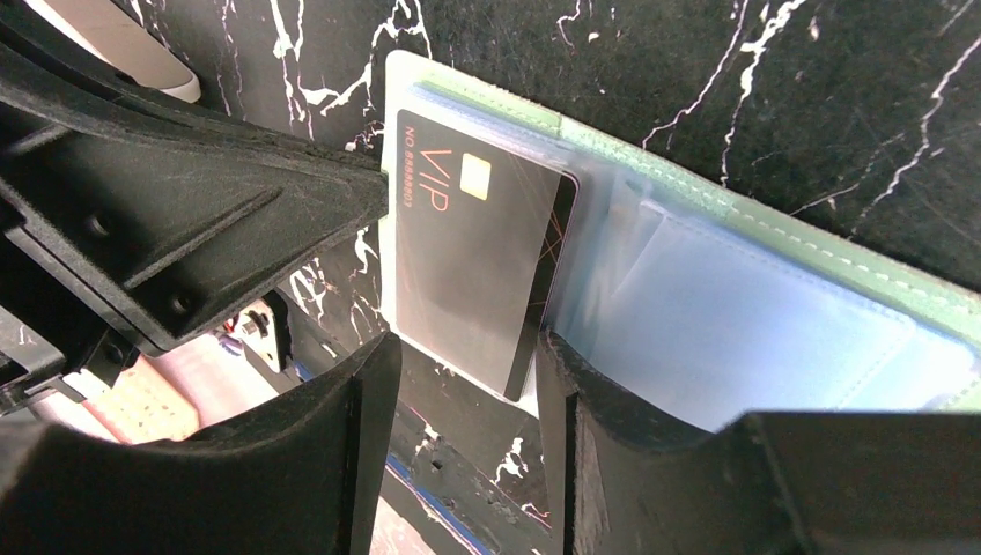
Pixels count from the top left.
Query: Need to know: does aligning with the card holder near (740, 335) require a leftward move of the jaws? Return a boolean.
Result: false
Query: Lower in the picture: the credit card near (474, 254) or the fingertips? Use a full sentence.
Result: In the picture, the fingertips appear lower than the credit card near (474, 254).
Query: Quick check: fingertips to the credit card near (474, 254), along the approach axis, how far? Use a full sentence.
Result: Along the tool axis, the credit card near (474, 254) sits beyond the tool tip by 0.7 in.
